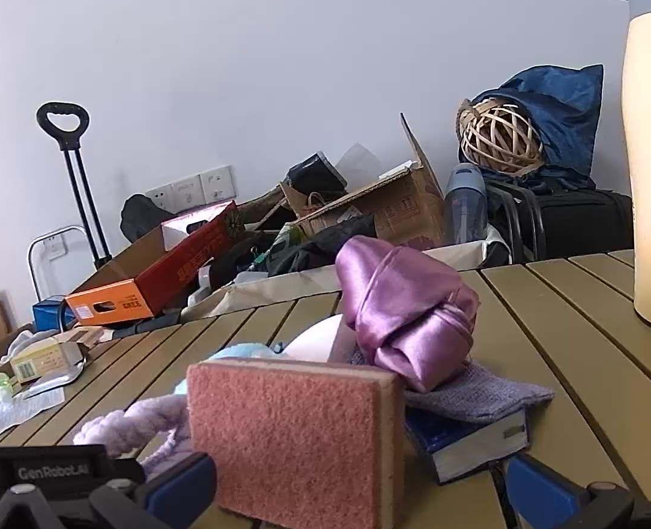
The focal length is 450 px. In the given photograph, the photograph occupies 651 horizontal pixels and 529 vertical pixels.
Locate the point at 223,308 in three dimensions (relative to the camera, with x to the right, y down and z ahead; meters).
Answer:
(-0.148, 0.061, 0.636)

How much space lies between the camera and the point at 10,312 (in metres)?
1.310

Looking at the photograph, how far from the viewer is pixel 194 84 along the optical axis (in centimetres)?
110.3

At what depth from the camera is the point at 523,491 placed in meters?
0.100

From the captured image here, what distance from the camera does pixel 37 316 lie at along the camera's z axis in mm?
1140

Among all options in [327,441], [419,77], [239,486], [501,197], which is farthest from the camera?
[419,77]

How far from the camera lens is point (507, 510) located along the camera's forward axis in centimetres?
16.0

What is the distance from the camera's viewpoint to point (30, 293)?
128.7cm

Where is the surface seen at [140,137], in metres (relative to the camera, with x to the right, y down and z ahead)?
(-0.517, -0.374, 1.149)

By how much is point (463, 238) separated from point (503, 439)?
1.643 ft

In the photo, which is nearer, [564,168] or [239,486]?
[239,486]

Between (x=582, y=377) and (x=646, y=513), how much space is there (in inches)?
8.07

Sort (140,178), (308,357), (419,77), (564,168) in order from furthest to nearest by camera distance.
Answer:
(140,178), (419,77), (564,168), (308,357)

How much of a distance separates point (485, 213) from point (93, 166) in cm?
108.1

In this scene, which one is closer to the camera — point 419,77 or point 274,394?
point 274,394

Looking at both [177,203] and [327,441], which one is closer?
[327,441]

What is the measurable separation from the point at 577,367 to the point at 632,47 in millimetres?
253

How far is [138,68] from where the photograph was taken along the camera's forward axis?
110.6 centimetres

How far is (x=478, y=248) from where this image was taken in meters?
0.591

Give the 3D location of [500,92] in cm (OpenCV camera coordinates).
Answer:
(37.7, -40.3, 90.3)

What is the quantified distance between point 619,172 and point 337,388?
45.92 inches

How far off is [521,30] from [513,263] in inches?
30.86

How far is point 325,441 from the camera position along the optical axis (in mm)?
159
